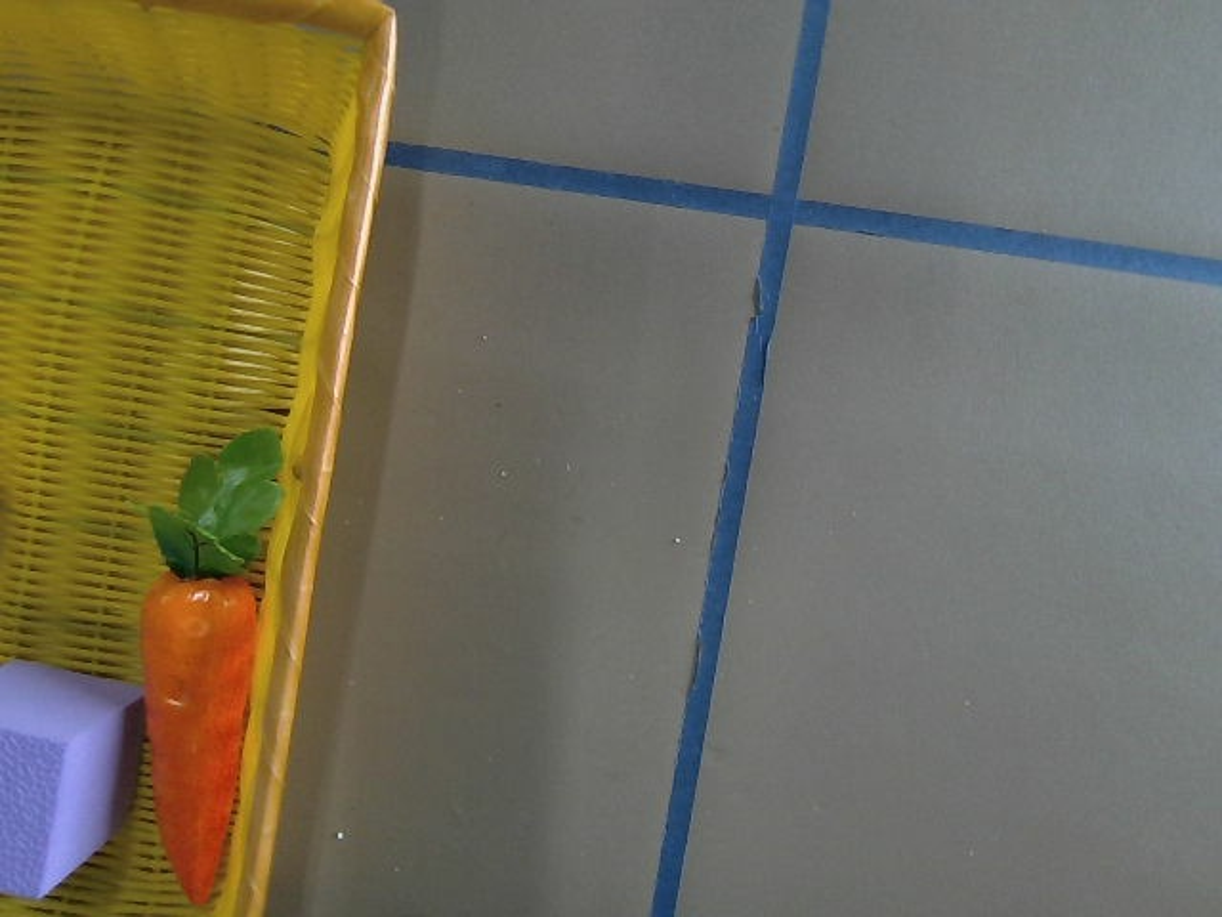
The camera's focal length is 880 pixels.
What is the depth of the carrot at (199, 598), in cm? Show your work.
Real size ≈ 16.0 cm
Opposite edges: (162, 842), (222, 451)
Apparent size = √((222 − 162)² + (842 − 451)²) = 396 px
Depth = focal length × real size ÷ apparent size = 880 × 16.0 ÷ 396 = 35.6 cm
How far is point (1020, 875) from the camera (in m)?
0.36
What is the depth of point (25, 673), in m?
0.36
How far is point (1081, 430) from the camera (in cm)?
35.4
